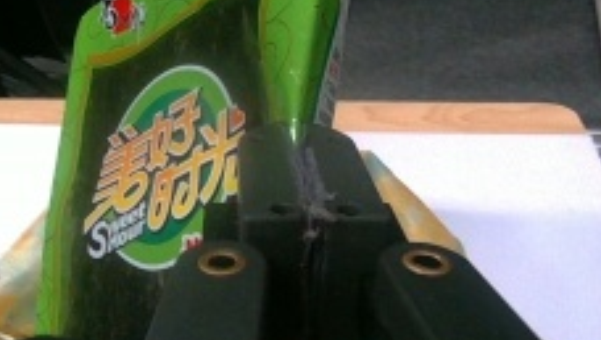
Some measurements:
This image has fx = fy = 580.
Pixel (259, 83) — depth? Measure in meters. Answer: Estimated at 0.12 meters.
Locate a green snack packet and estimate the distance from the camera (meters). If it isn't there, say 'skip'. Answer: (204, 96), 0.14 meters
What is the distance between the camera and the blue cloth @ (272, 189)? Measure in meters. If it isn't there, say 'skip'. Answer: skip
